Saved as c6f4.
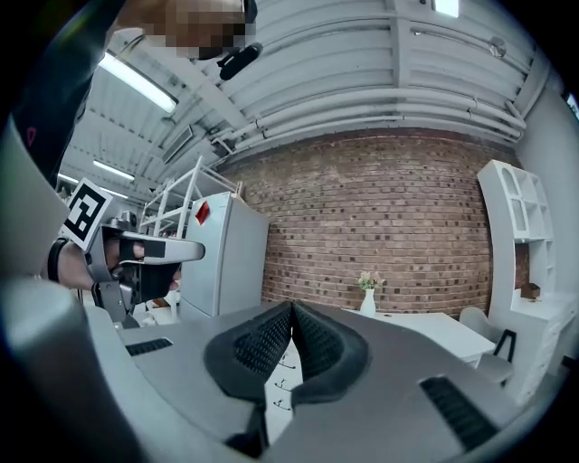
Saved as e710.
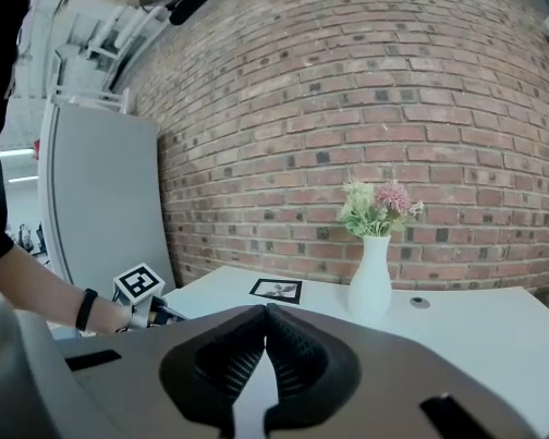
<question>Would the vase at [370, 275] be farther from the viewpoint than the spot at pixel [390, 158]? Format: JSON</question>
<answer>{"value": false}</answer>
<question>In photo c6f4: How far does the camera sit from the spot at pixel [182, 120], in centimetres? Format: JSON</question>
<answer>{"value_cm": 145.5}</answer>
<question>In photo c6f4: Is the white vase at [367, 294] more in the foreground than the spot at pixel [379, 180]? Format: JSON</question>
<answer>{"value": true}</answer>
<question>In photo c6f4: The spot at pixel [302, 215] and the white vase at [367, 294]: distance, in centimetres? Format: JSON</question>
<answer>{"value_cm": 88.0}</answer>
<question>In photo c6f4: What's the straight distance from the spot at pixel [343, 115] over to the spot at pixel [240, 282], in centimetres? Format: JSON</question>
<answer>{"value_cm": 186.4}</answer>
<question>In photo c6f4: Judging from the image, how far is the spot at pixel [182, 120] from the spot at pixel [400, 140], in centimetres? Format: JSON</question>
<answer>{"value_cm": 298.0}</answer>
